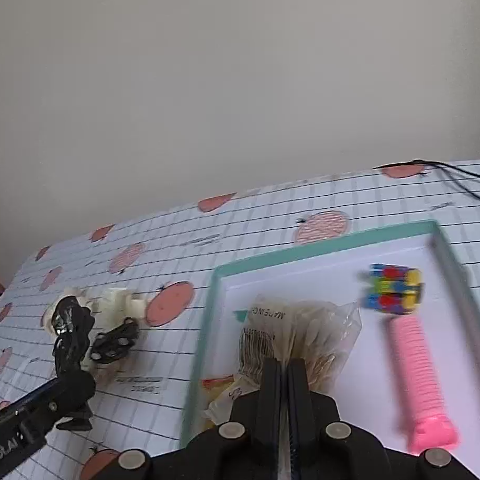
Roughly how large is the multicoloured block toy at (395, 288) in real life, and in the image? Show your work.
Real size ~ 3.8 cm
Opposite edges: (391, 313), (399, 266)
Size in pixels = sqrt((399 - 391)**2 + (313 - 266)**2) = 48 px
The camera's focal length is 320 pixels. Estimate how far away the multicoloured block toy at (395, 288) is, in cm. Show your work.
Depth = focal length * real size / size in pixels = 320 * 3.8 / 48 = 25.3 cm
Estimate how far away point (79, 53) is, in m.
0.38
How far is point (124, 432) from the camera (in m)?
0.27
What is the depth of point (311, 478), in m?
0.07
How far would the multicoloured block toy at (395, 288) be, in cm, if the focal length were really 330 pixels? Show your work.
Depth = focal length * real size / size in pixels = 330 * 3.8 / 48 = 26.1 cm
